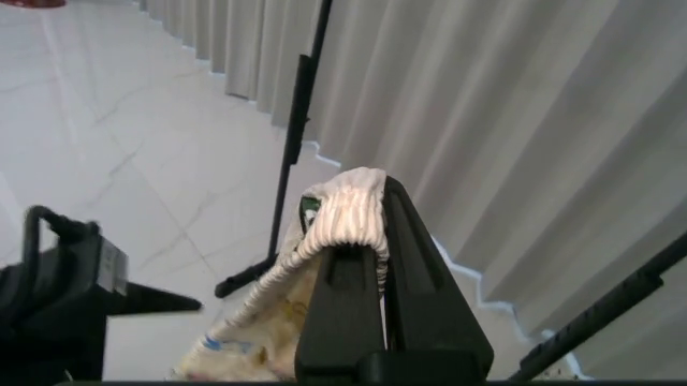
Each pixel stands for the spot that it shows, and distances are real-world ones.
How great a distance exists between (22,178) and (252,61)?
45.84 inches

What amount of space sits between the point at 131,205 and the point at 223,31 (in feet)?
4.091

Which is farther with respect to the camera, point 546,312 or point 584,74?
point 546,312

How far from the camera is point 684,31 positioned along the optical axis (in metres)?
0.767

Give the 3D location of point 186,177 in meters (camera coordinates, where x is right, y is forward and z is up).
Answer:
(-0.645, 1.436, 0.070)

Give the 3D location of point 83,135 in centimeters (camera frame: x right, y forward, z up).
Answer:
(-110.2, 146.0, 25.1)

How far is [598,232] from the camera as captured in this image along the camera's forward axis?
39.58 inches

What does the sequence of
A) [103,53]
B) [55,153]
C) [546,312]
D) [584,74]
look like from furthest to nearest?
[103,53], [55,153], [546,312], [584,74]

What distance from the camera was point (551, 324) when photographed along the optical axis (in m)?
1.169

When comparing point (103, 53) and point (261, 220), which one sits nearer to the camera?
point (261, 220)

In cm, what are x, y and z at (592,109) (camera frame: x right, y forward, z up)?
(69.1, 94.1, 23.3)

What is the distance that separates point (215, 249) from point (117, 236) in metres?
0.315

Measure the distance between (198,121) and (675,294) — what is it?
6.340 ft

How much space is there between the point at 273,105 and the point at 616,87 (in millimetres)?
1473

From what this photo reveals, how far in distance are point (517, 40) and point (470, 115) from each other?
0.855ft

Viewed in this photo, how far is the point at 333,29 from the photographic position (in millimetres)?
1494

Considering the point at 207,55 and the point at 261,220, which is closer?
the point at 261,220

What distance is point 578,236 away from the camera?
3.443ft

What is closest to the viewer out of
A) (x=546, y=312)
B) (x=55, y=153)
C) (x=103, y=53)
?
(x=546, y=312)

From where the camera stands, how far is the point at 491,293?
1.283 meters

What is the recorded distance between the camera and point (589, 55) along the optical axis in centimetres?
90.3

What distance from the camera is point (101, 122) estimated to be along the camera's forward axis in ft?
5.116

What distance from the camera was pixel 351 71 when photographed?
1.495 meters
